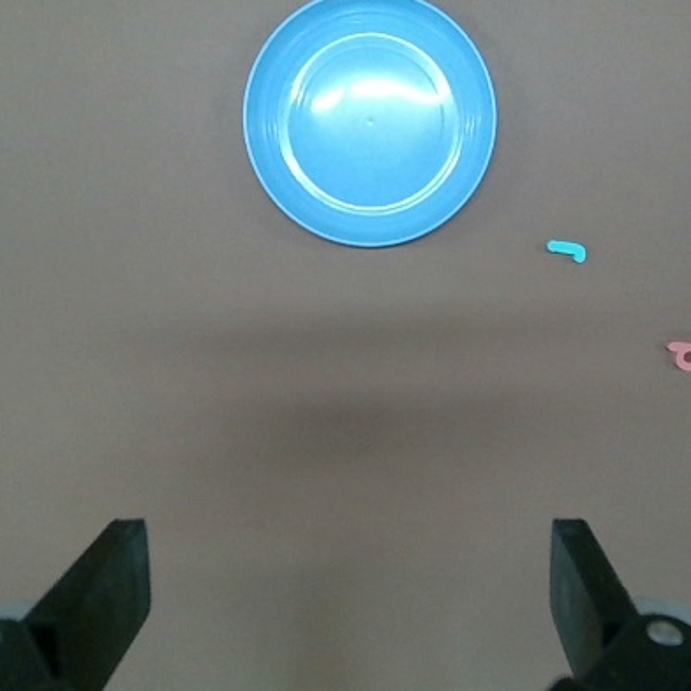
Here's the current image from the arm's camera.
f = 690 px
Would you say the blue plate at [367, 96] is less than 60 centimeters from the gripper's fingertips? yes
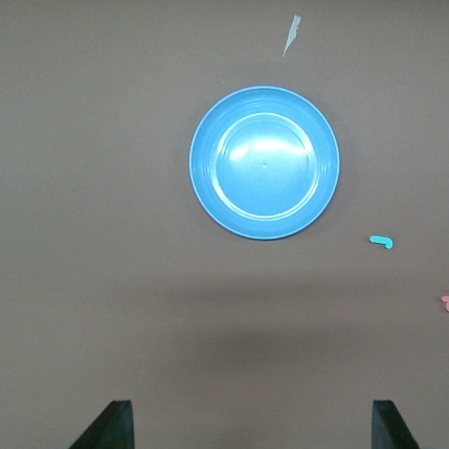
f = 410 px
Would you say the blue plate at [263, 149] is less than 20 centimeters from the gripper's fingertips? no
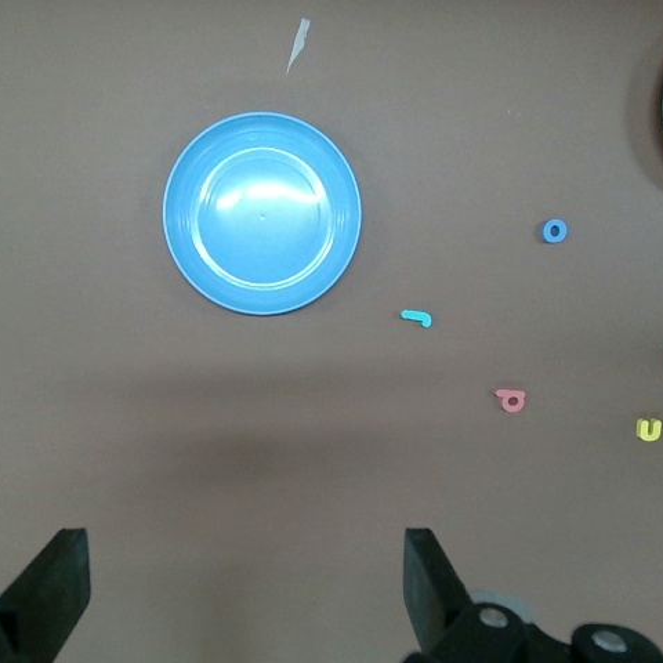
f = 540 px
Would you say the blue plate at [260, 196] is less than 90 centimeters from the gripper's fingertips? yes
